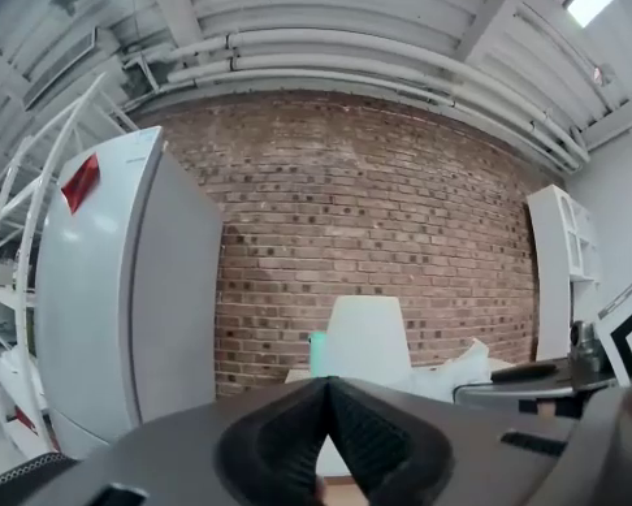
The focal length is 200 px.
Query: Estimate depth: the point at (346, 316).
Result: 38.6 centimetres
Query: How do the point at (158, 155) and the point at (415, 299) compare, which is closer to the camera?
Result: the point at (158, 155)
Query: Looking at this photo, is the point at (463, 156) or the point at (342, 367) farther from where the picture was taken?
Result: the point at (463, 156)
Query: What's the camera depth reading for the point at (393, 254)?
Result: 99.8 centimetres
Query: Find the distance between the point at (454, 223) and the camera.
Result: 106.7 centimetres
